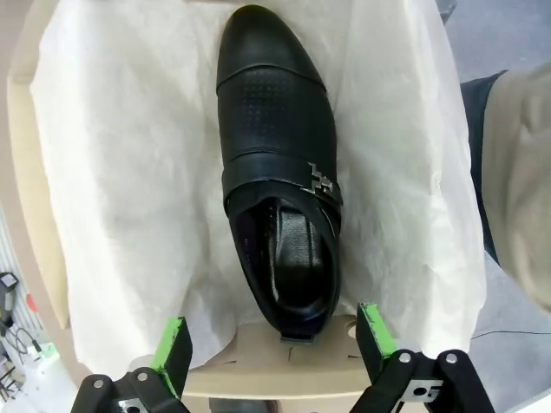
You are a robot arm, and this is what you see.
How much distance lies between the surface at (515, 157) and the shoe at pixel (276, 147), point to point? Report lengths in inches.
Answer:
I'd say 11.3 inches.
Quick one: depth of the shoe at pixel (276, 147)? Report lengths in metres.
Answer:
I'd say 0.198 metres.
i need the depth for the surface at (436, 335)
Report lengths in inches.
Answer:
Looks like 6.9 inches.
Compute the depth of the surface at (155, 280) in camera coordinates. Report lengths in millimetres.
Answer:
Its depth is about 210 millimetres.
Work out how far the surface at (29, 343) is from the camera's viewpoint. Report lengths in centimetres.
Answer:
Roughly 55.5 centimetres.
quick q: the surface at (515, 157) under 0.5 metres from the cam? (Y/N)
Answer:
Y
